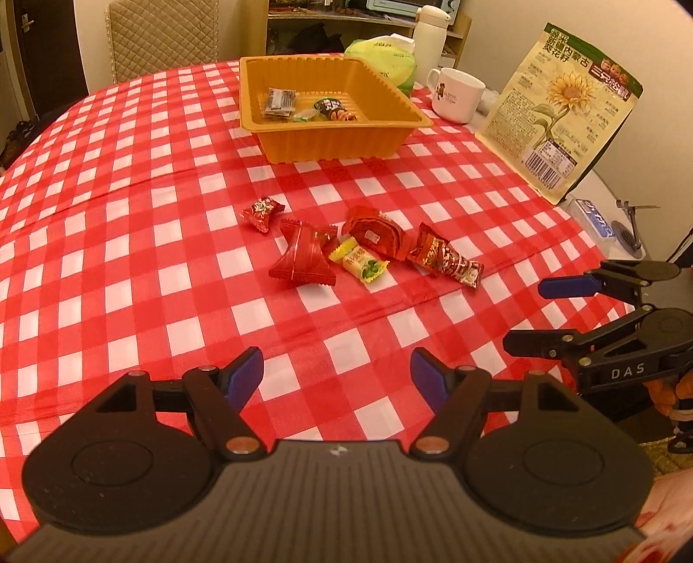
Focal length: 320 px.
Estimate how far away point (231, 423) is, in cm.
6.8
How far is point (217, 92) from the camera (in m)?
0.467
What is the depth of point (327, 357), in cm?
22.8
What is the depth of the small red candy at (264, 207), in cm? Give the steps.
Actual size ≈ 3.1 cm
Endpoints: (252, 225), (272, 198)
Apparent size = sqrt((272 - 252)^2 + (225 - 198)^2) = 34 px
Distance = focal length * actual size / apparent size = 320 * 3.1 / 34 = 29.2 cm
